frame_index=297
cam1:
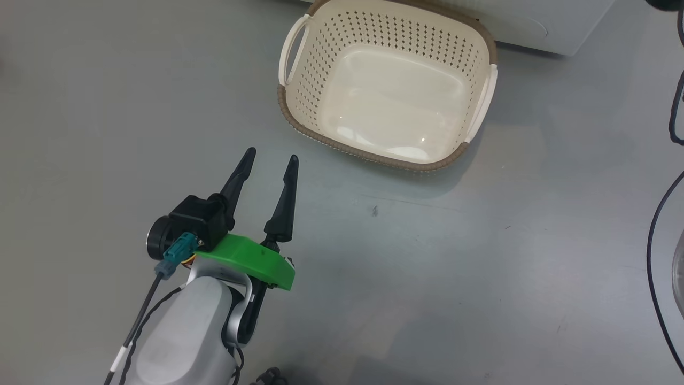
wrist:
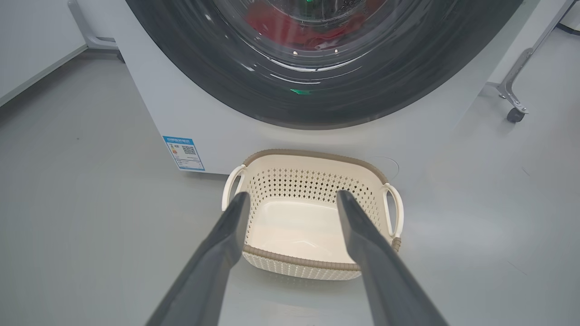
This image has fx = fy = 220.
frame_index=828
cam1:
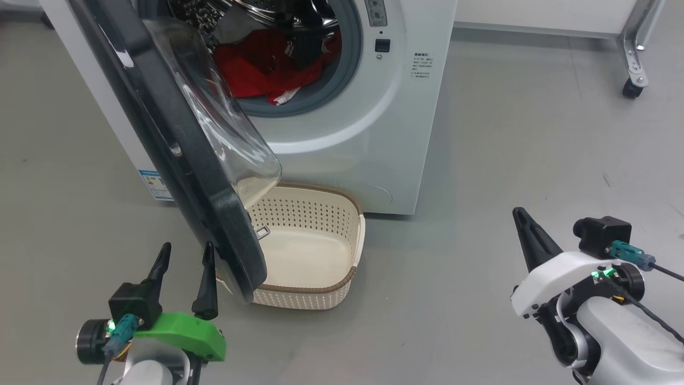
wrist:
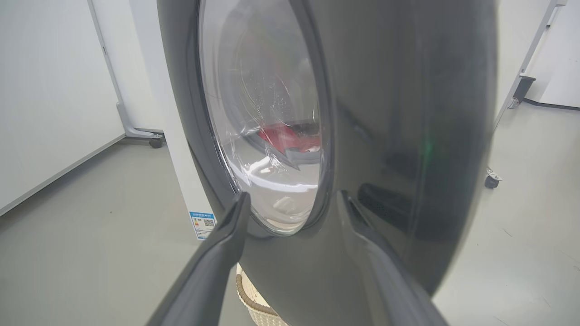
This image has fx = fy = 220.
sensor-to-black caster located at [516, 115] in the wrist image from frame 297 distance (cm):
81.6
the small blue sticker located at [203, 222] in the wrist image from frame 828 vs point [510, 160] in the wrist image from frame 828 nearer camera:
small blue sticker located at [203, 222] in the wrist image from frame 828
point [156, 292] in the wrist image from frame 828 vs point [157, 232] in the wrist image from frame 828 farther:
point [157, 232] in the wrist image from frame 828
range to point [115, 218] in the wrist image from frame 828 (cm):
71.2
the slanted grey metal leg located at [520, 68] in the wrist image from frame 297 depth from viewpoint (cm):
82.2
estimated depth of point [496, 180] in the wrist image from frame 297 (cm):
62.4
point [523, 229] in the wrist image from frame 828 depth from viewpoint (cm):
74.4
